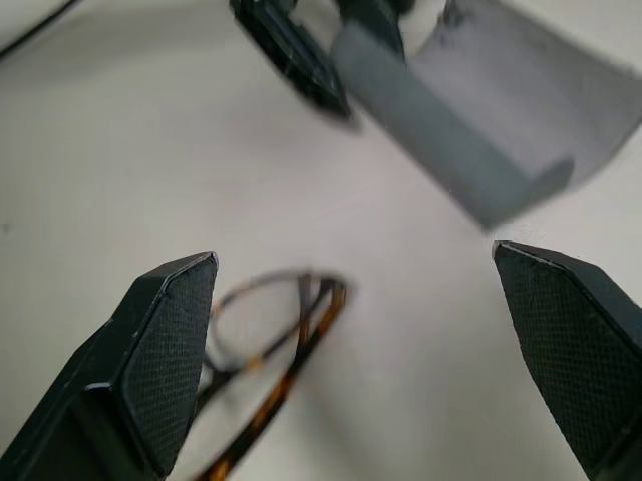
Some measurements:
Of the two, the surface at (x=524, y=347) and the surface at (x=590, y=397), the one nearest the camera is the surface at (x=590, y=397).
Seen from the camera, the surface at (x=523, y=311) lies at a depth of 3.5 inches.
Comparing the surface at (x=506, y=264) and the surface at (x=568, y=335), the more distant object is the surface at (x=506, y=264).
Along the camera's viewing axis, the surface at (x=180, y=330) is 3.0 inches out.
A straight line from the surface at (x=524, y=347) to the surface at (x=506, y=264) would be 0.8 inches long.
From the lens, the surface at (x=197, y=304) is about 3.4 inches away.
